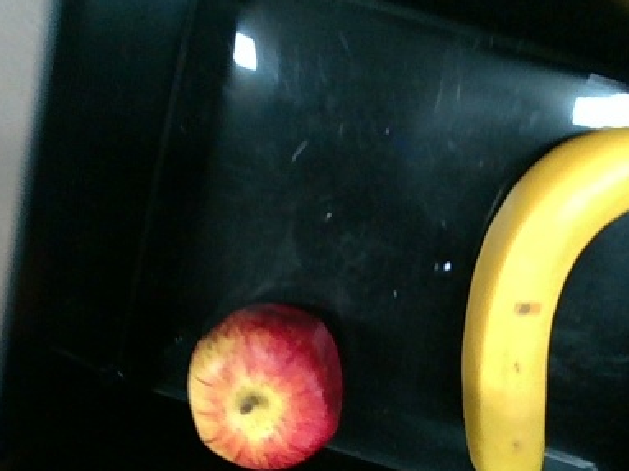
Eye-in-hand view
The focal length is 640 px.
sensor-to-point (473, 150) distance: 29.6 centimeters
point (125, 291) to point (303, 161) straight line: 11.3 centimeters
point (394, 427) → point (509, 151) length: 15.0 centimeters
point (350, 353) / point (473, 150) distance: 11.7 centimeters
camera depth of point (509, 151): 29.4 centimeters
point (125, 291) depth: 32.8 centimeters
